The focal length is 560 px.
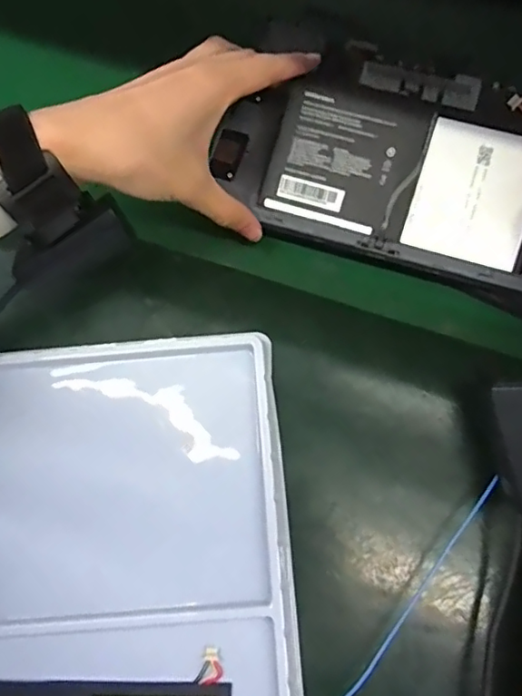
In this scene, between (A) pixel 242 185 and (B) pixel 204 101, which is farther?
(A) pixel 242 185

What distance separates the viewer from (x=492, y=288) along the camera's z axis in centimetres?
34.9

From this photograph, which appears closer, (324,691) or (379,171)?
(324,691)

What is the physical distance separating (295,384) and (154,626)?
162 mm

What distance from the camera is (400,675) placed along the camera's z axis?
33.8 centimetres

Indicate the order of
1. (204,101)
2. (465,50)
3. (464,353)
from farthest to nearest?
1. (465,50)
2. (464,353)
3. (204,101)

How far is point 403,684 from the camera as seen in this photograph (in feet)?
1.094

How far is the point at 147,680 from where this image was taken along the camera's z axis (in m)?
0.312

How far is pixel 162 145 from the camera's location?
29.9cm

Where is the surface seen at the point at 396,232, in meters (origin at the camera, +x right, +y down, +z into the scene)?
(0.087, -0.074, 0.356)

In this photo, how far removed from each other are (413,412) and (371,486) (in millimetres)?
52

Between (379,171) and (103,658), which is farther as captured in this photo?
(379,171)

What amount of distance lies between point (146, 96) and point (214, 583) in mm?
272

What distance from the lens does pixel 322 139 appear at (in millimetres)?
360

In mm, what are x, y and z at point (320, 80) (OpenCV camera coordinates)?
(40, -177, 366)

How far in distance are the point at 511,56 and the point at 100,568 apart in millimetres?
495

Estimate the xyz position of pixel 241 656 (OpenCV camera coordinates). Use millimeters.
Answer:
(-10, 170, 309)

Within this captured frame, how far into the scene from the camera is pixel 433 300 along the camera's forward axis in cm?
37.3

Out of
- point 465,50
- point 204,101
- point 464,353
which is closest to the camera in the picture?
point 204,101

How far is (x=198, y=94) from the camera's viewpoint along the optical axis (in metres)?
0.300

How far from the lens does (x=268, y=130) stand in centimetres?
37.7

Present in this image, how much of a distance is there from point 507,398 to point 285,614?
0.170 meters

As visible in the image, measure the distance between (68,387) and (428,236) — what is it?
0.811 ft
